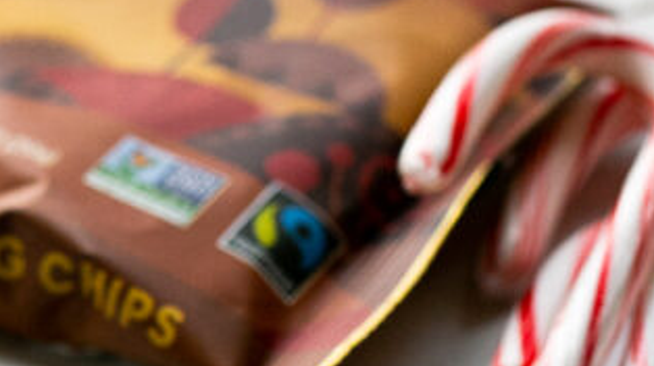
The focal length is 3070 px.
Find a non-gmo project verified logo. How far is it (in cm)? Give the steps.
Position in the image: (155, 179)
Edges: (96, 163), (213, 198)
Size in pixels = sqrt((213 - 96)^2 + (198 - 163)^2) = 122 px
Actual size ≈ 1.9 cm
Depth = focal length * actual size / size in pixels = 3070 * 1.9 / 122 = 47.8 cm
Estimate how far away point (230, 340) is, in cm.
47.3
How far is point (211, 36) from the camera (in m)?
0.511
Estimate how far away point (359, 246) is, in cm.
48.9
